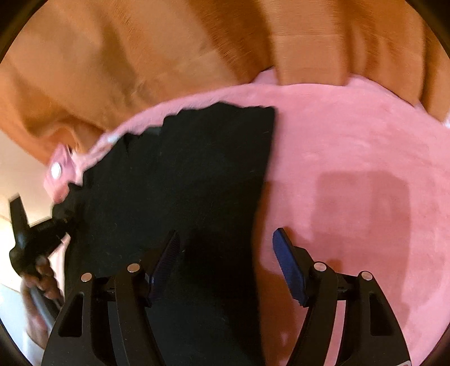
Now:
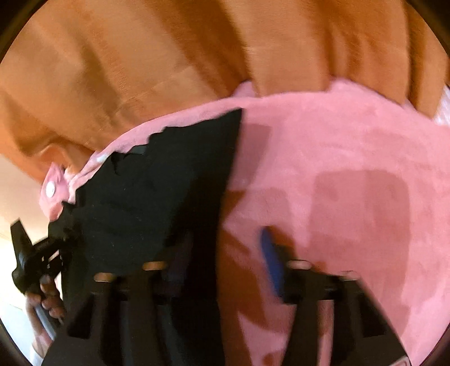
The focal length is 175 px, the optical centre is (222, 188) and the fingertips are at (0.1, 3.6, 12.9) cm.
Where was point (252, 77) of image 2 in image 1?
[275, 66]
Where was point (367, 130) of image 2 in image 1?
[381, 125]
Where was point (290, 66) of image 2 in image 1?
[312, 59]
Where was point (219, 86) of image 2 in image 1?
[241, 72]
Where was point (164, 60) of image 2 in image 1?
[188, 42]
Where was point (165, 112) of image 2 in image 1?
[184, 94]
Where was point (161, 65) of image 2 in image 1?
[184, 46]
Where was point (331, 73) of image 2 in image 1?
[350, 69]
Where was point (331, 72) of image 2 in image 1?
[350, 69]
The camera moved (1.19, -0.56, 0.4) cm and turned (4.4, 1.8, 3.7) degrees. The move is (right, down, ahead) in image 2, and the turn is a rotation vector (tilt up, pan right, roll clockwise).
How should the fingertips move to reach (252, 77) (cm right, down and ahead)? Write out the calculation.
In image 1: (275, 66)
Lens distortion: too large to triangulate
Estimated depth ≈ 16.6 cm
Right of the camera ≈ 3.4 cm
Down from the camera ≈ -12.5 cm
From the fingertips = (right, down, depth) - fingertips = (3.4, -12.5, 16.6) - (0.1, 3.6, 12.9) = (3.3, -16.1, 3.7) cm
Between the fingers? no
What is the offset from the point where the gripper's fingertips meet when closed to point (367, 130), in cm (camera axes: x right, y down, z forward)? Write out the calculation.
In image 1: (381, 125)
Lens distortion: too large to triangulate
Estimated depth ≈ 11.3 cm
Right of the camera ≈ 13.4 cm
Down from the camera ≈ -5.4 cm
From the fingertips = (right, down, depth) - fingertips = (13.4, -5.4, 11.3) - (0.1, 3.6, 12.9) = (13.3, -9.0, -1.6) cm
Between the fingers? no
